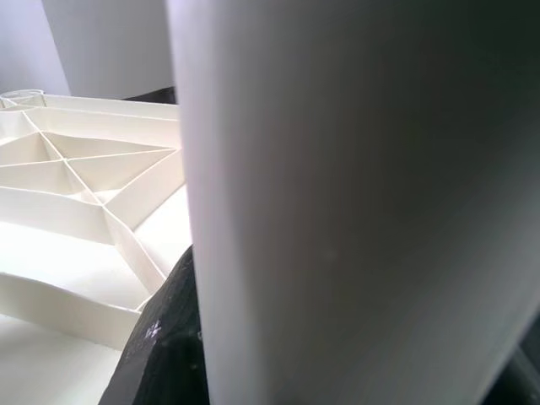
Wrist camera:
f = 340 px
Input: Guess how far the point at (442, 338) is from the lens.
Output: approx. 6.3 cm
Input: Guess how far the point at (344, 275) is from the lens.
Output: approx. 5.9 cm
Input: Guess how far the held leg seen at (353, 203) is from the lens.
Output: approx. 5.5 cm
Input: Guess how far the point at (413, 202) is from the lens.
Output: approx. 5.3 cm
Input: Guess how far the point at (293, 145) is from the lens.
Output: approx. 5.4 cm
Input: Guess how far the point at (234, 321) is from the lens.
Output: approx. 6.5 cm
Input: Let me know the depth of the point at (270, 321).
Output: approx. 6.4 cm
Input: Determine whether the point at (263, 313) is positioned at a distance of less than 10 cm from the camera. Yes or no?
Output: yes
